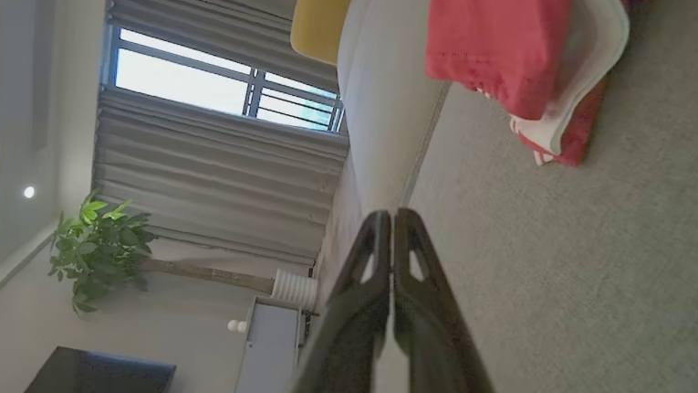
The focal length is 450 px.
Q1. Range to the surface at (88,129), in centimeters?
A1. Approximately 380.2 centimeters

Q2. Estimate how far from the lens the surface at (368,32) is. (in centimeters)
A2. Approximately 132.2 centimeters

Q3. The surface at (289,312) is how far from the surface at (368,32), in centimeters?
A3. Approximately 241.6 centimeters

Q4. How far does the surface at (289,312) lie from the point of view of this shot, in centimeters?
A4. Approximately 329.1 centimeters

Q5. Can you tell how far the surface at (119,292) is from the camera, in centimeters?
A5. Approximately 351.7 centimeters

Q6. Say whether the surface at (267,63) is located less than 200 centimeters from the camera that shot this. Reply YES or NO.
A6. NO

